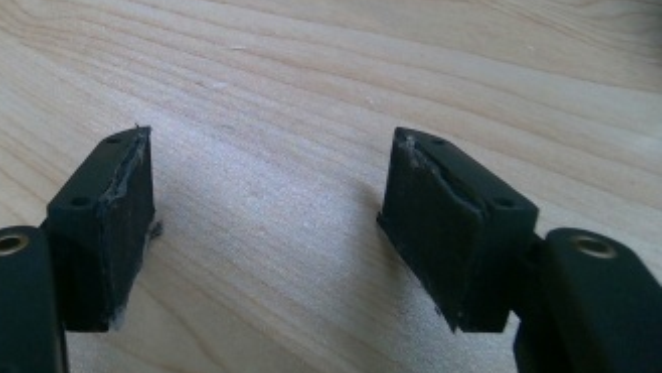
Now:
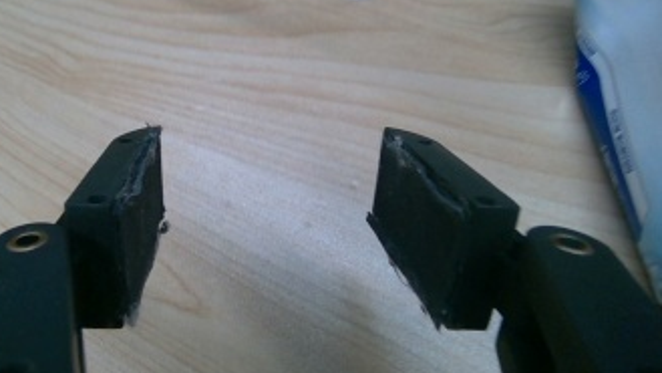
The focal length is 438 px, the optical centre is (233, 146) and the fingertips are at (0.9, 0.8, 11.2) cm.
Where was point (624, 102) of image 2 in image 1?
out of view
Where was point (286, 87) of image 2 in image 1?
[332, 66]
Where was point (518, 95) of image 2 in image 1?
[621, 103]
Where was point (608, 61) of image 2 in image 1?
out of view
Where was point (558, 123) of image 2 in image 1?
out of view
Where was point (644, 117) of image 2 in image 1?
out of view
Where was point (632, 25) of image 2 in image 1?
out of view
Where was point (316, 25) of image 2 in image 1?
out of view
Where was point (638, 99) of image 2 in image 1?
out of view
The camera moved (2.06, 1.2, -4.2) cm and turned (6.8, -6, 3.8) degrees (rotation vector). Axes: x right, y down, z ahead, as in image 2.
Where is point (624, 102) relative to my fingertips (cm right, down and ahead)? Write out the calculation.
Same point in image 1: out of view, so can't triangulate
Depth by eye ≈ 12.7 cm
Right of the camera ≈ 11.5 cm
Down from the camera ≈ -1.3 cm
Offset = (right, down, depth) − fingertips = (11.5, -1.3, 12.7) − (0.9, 0.8, 11.2) = (10.6, -2.1, 1.5) cm
Would the fingertips close on that exact spot? no
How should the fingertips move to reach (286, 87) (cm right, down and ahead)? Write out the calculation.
Same point in image 1: (332, 66)
Lens distortion: small
With the camera's turn undone = (332, 66) rotated by (-6.8, 6, -3.8) degrees = (376, 109)
Parallax in x = 376 − 286 = 90 px
Pixels from centre = 376 − 233 = 143 px
Depth = (focal length × move right − pixels from centre × move ahead) ÷ parallax = (438 × 2.06 − 143 × (-4.2)) ÷ 90 = (902.28 − (-600.6)) ÷ 90 = 1502.88 ÷ 90 = 16.7 cm
Right of the camera = (x − centre x) × depth ÷ focal length = (286 − 233) × 16.7 ÷ 438 = 2.0 cm
Down from the camera = (y − centre y) × depth ÷ focal length = (87 − 146) × 16.7 ÷ 438 = -2.2 cm
Offset = (right, down, depth) − fingertips = (2.0, -2.2, 16.7) − (0.9, 0.8, 11.2) = (1.1, -3.0, 5.5) cm
Would the fingertips close on that exact spot? no
